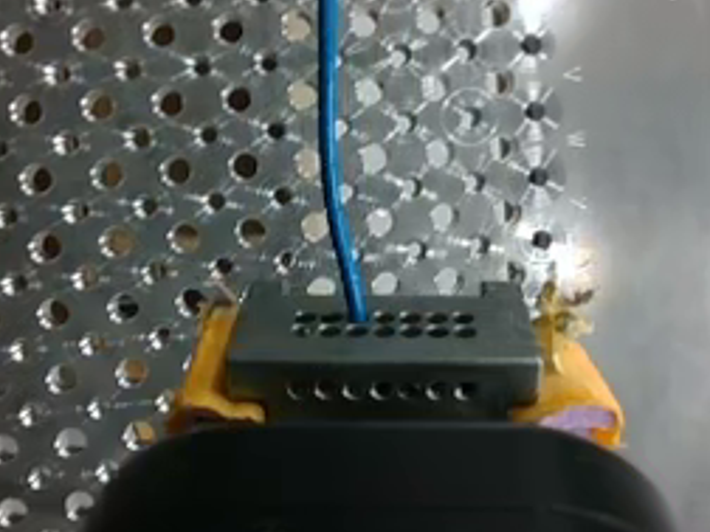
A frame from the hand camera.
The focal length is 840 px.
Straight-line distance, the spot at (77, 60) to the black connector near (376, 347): 6.8 in.
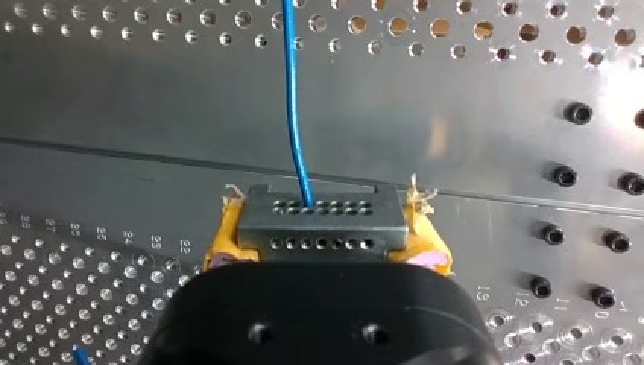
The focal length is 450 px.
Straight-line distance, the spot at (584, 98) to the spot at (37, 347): 15.6 in.
